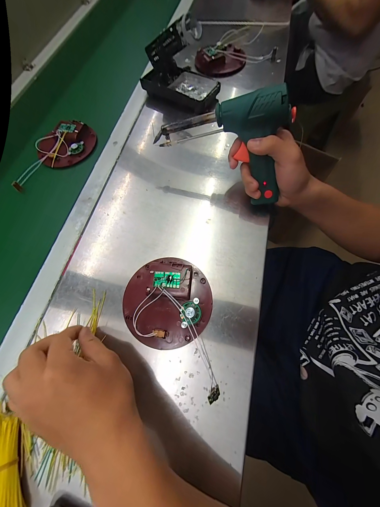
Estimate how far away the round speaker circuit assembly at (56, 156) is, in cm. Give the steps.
Opposite edges: (13, 187), (89, 126)
Real span ≈ 19.2 cm
Apparent span = √((89 - 13)² + (187 - 126)²) = 97 px
Focal length ≈ 190 px
Depth = focal length × real span / apparent span = 190 × 19.2 / 97 = 37.6 cm
